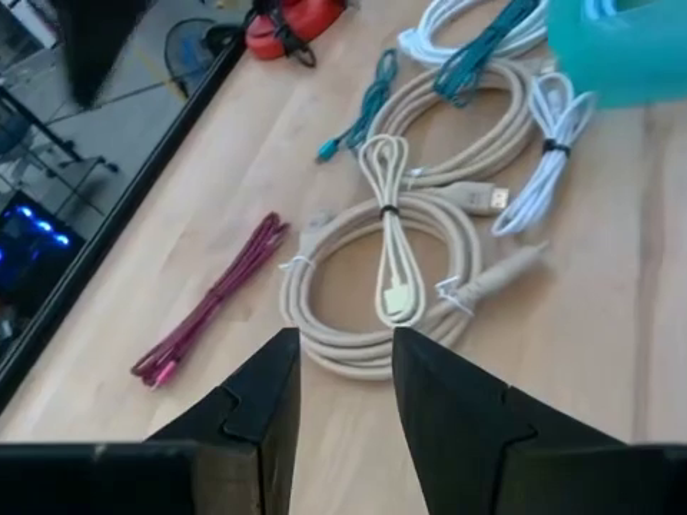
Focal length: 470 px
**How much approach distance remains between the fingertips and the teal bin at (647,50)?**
Still 17.8 centimetres.

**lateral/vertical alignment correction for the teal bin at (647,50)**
17.9 centimetres right and 7.8 centimetres up to line up with the teal bin at (647,50).

